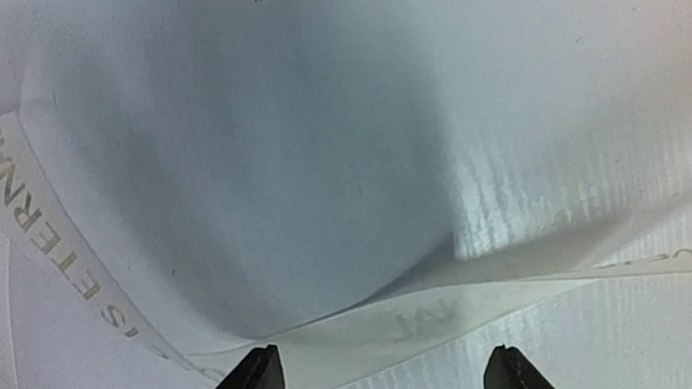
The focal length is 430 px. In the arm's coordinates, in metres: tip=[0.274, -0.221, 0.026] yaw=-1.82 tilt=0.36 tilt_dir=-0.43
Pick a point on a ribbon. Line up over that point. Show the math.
Ribbon: pixel (426, 315)
Going straight down, the gripper lands at: (384, 313)
Gap right in the picture ≈ 0.013 m
Gap up in the picture ≈ -0.001 m
Picture right, in the arm's axes = (cos(yaw), sin(yaw)) = (cos(-1.82), sin(-1.82)) = (-0.247, -0.969)
Picture up, in the arm's axes = (-sin(yaw), cos(yaw)) = (0.969, -0.247)
Move = gap right · picture right + gap up · picture up = 0.013 · (-0.247, -0.969) + (-0.001) · (0.969, -0.247) = (-0.004, -0.012) m
Goal = tip + move = (0.274, -0.221) + (-0.004, -0.012) = (0.270, -0.233) m
Length of the move = √((-0.004)² + (-0.012)²) = 0.013 m
Lined up already (within 0.02 m)? 0.013 < 0.02, so yes
